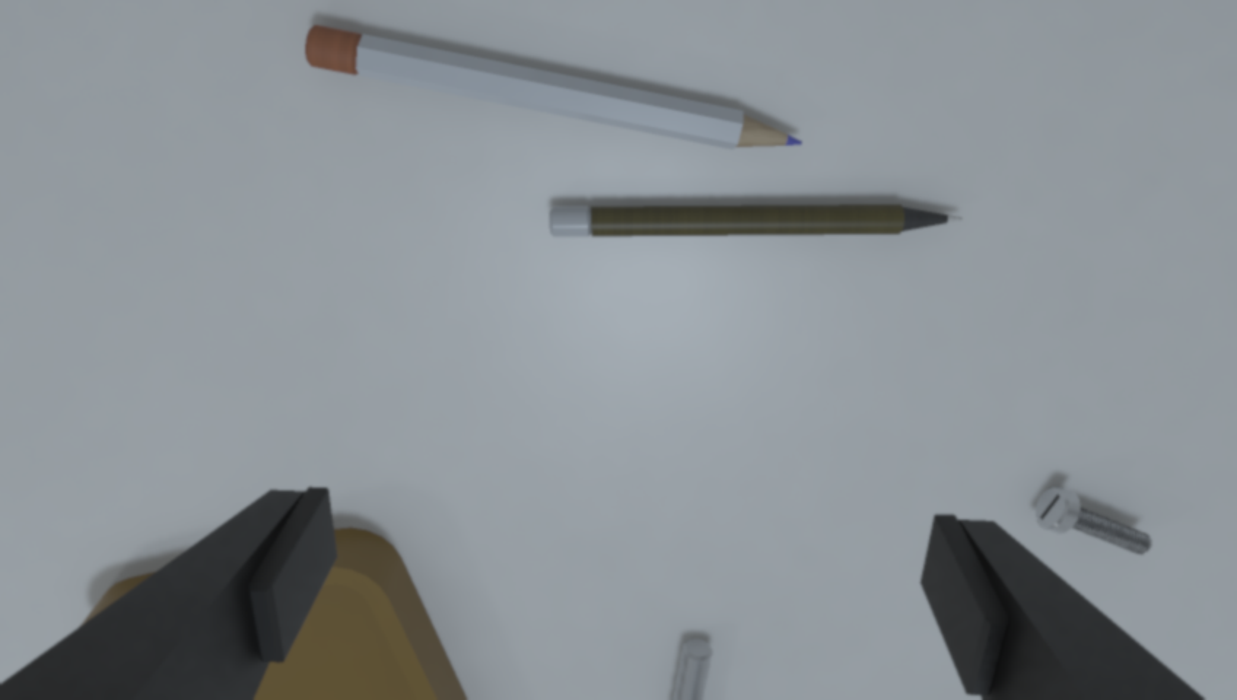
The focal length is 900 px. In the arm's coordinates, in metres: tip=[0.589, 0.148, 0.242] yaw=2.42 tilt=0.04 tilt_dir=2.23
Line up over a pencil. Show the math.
Pencil: at (537, 89)
Where the gripper would land: (618, 157)
Offset right in the image ≈ -0.022 m
Offset up in the image ≈ 0.021 m
Image right, in the arm's axes = (cos(yaw), sin(yaw)) = (cos(2.42), sin(2.42)) = (-0.751, 0.661)
Image up, in the arm's axes = (-sin(yaw), cos(yaw)) = (-0.661, -0.751)
Move = offset right * image right + offset up * image up = -0.022 * (-0.751, 0.661) + 0.021 * (-0.661, -0.751) = (0.003, -0.030) m
Target = tip + move = (0.589, 0.148) + (0.003, -0.030) = (0.592, 0.118) m
Length of the move = sqrt(0.003^2 + (-0.030)^2) = 0.030 m
Lined up before the move (within 0.02 m)? 0.030 >= 0.02, so no
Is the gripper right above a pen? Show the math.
Pen: at (741, 220)
Where the gripper would land: (618, 157)
Offset right in the image ≈ 0.036 m
Offset up in the image ≈ -0.015 m
Image right, in the arm's axes = (cos(yaw), sin(yaw)) = (cos(2.42), sin(2.42)) = (-0.751, 0.661)
Image up, in the arm's axes = (-sin(yaw), cos(yaw)) = (-0.661, -0.751)
Move = offset right * image right + offset up * image up = 0.036 * (-0.751, 0.661) + (-0.015) * (-0.661, -0.751) = (-0.017, 0.035) m
Target = tip + move = (0.589, 0.148) + (-0.017, 0.035) = (0.572, 0.183) m
Length of the move = sqrt((-0.017)^2 + 0.035^2) = 0.039 m
Lined up (within 0.02 m)? 0.039 >= 0.02, so no
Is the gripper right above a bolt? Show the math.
Bolt: at (1068, 514)
Where the gripper would land: (618, 157)
Offset right in the image ≈ 0.150 m
Offset up in the image ≈ -0.109 m
Image right, in the arm's axes = (cos(yaw), sin(yaw)) = (cos(2.42), sin(2.42)) = (-0.751, 0.661)
Image up, in the arm's axes = (-sin(yaw), cos(yaw)) = (-0.661, -0.751)
Move = offset right * image right + offset up * image up = 0.150 * (-0.751, 0.661) + (-0.109) * (-0.661, -0.751) = (-0.041, 0.181) m
Target = tip + move = (0.589, 0.148) + (-0.041, 0.181) = (0.548, 0.329) m
Length of the move = sqrt((-0.041)^2 + 0.181^2) = 0.186 m
Lined up (within 0.02 m)? 0.186 >= 0.02, so no
